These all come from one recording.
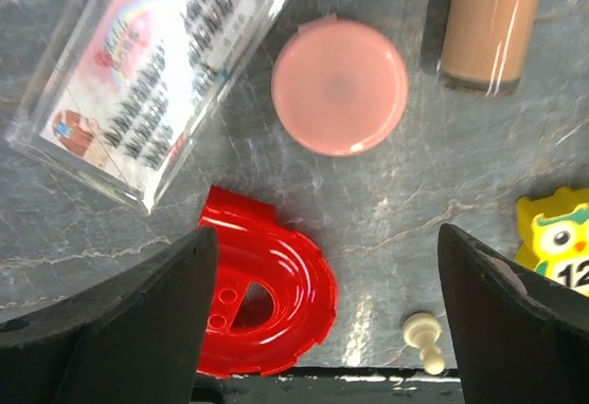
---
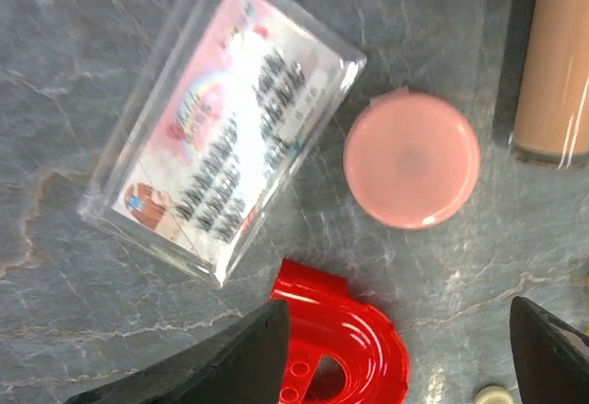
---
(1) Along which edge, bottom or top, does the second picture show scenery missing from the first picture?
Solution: Top
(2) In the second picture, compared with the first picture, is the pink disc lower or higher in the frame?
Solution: Lower
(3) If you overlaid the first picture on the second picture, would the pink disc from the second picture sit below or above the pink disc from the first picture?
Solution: Below
